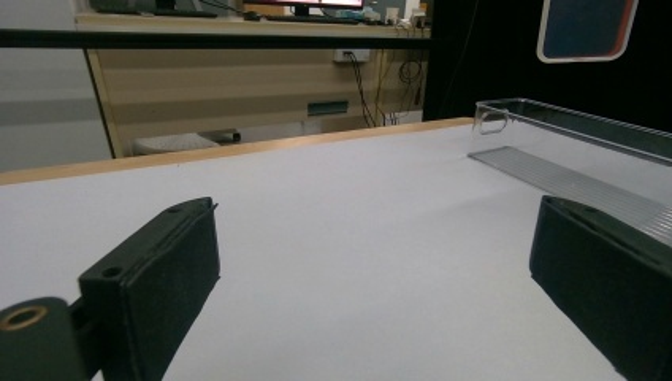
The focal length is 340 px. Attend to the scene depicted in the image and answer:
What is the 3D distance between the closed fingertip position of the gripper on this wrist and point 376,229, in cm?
19.0

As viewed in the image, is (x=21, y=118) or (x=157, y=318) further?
(x=21, y=118)

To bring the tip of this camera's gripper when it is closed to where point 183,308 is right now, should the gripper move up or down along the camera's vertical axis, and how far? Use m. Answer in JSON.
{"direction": "down", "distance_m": 0.019}

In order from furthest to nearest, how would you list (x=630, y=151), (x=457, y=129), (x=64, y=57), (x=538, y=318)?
1. (x=64, y=57)
2. (x=457, y=129)
3. (x=630, y=151)
4. (x=538, y=318)

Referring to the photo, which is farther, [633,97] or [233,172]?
[633,97]

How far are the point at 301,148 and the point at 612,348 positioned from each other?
0.420 metres

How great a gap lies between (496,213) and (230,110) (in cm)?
129.2

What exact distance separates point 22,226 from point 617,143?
585 mm

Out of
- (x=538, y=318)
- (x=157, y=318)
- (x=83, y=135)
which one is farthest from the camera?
(x=83, y=135)

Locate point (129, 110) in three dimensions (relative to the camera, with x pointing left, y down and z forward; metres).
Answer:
(0.755, -0.292, 1.252)

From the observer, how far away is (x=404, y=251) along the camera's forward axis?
0.273m

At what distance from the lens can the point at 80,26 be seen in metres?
1.062

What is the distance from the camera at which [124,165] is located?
17.12 inches

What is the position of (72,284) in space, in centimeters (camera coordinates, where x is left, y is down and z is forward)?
(17.0, 6.2, 22.0)

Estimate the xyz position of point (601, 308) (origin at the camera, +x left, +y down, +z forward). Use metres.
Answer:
(-0.056, 0.025, 0.072)

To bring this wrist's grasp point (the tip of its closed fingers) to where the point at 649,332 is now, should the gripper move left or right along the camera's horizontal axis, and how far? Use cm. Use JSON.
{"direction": "right", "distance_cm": 4.7}

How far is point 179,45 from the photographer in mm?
963

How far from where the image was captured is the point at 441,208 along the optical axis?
0.338m

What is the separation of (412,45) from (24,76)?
1.286m

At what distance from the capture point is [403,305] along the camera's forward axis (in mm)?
221

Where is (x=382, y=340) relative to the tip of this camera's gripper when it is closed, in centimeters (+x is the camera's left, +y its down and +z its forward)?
(-1.7, 8.0, 8.3)

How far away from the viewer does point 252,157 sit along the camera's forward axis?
429 millimetres

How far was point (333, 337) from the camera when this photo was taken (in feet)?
0.644

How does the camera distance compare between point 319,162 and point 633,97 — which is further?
point 633,97

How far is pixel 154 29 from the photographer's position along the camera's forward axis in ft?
3.791

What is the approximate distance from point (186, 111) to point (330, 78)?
637 millimetres

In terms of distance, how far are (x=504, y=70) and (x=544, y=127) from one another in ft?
2.896
